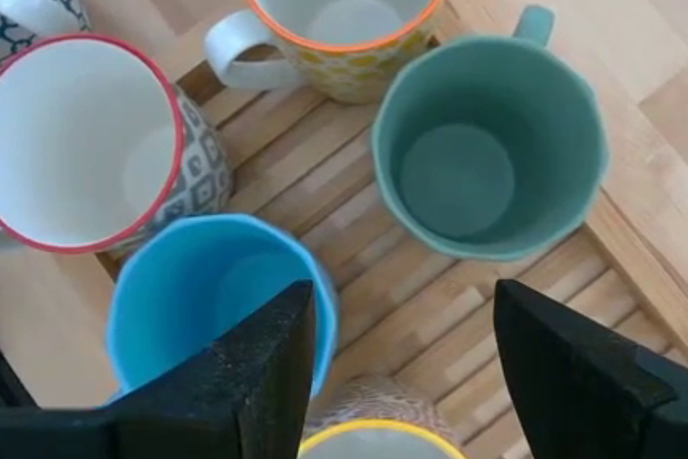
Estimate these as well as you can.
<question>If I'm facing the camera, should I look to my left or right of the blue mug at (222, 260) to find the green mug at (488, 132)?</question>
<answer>left</answer>
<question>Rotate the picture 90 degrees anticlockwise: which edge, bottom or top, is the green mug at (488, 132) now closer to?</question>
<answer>top</answer>
